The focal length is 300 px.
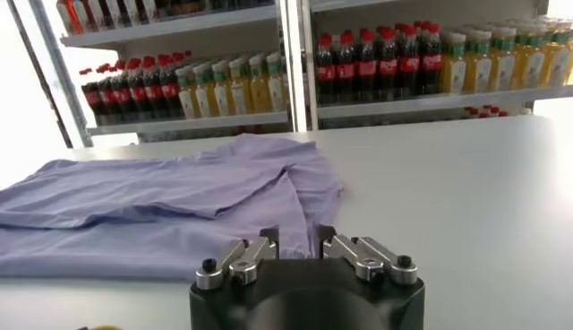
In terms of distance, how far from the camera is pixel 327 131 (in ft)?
1.911

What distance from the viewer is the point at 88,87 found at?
120.6 centimetres

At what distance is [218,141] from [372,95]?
0.656 metres

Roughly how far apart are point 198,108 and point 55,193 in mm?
772

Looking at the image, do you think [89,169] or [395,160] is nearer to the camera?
[395,160]

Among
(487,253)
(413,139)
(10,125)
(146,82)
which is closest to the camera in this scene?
(487,253)

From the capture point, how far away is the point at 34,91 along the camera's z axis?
199.0cm

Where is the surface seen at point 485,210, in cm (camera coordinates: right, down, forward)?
(20.1, 4.3, 30.2)

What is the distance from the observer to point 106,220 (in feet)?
1.179

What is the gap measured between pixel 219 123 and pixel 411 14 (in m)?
0.896

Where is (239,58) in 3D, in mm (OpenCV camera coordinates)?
(-195, -423, 1147)

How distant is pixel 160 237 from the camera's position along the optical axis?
31.4 centimetres

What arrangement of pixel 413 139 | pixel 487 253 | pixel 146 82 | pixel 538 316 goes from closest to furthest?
pixel 538 316 < pixel 487 253 < pixel 413 139 < pixel 146 82

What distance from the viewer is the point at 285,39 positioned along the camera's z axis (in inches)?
35.72

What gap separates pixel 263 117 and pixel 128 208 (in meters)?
0.793

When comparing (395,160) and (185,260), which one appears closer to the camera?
(185,260)

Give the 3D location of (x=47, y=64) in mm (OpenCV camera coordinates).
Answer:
(-1518, -650, 1841)

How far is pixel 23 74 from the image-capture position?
1.948 metres

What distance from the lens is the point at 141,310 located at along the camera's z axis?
0.780 ft

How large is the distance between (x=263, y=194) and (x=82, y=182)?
0.328 m

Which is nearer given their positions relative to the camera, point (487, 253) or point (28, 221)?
point (487, 253)

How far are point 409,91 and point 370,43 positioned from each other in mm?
213

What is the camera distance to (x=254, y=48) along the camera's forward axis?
1.364 meters
